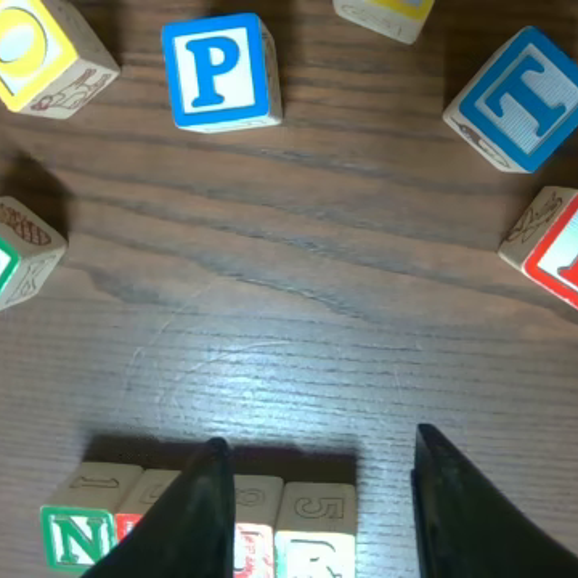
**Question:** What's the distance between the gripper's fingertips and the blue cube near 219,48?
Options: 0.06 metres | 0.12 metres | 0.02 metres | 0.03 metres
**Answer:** 0.12 metres

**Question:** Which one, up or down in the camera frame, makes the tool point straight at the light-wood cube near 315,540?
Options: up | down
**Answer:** down

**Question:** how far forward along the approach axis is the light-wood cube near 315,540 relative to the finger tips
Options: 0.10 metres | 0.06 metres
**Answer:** 0.06 metres

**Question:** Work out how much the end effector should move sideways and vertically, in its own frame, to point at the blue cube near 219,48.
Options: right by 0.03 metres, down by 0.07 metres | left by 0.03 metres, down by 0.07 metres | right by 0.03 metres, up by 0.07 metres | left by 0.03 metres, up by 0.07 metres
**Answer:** left by 0.03 metres, up by 0.07 metres

